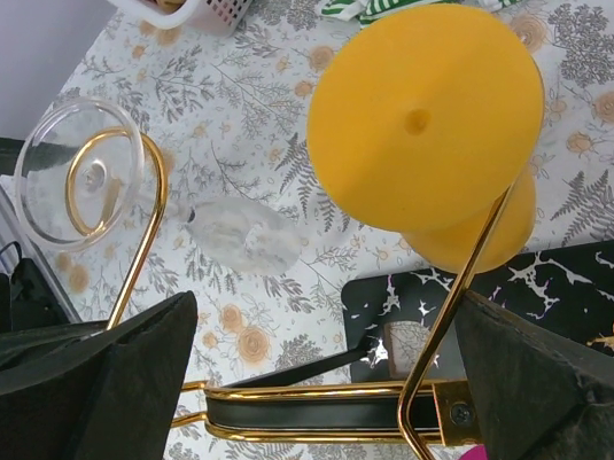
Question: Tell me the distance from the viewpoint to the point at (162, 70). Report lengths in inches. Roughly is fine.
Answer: 24 inches

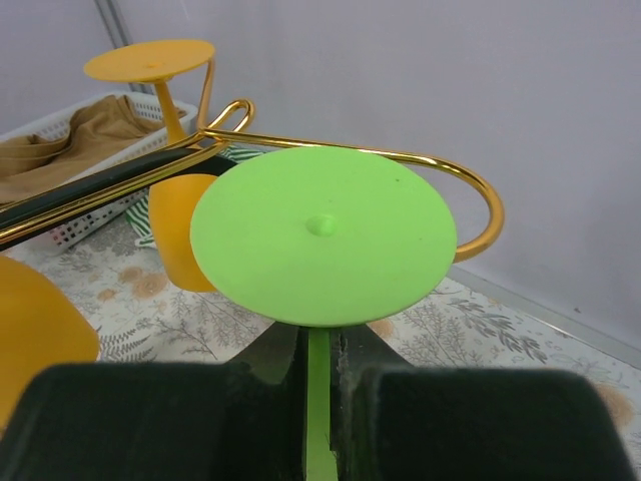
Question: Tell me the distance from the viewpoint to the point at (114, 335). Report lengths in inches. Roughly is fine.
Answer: 18 inches

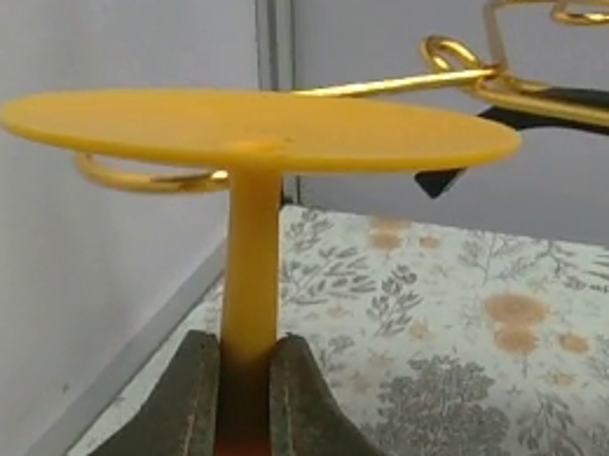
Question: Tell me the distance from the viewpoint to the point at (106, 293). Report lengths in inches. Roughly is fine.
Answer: 25 inches

